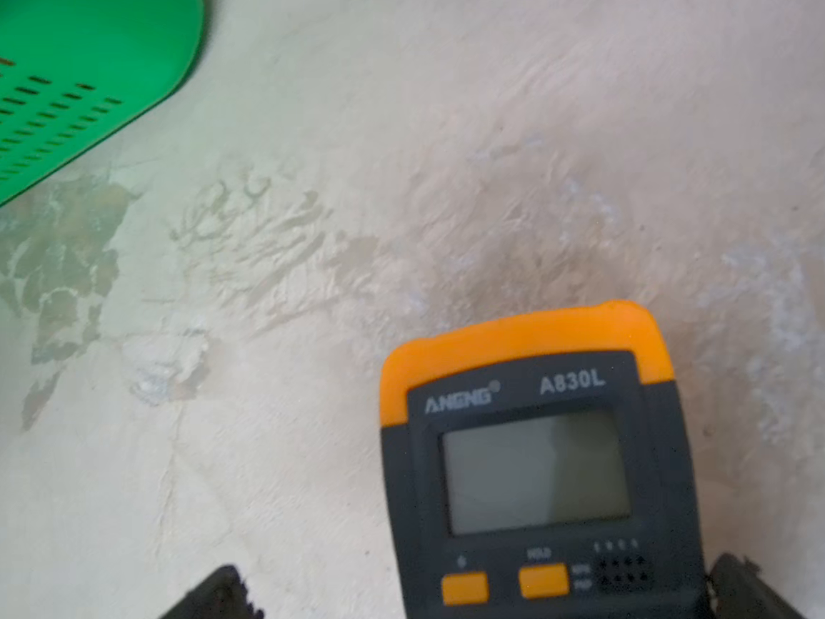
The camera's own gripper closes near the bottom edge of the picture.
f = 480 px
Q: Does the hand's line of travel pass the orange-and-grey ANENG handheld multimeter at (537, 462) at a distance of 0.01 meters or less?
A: No.
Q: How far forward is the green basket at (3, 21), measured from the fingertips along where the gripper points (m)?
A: Close to 0.10 meters.
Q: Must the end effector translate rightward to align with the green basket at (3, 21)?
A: No.
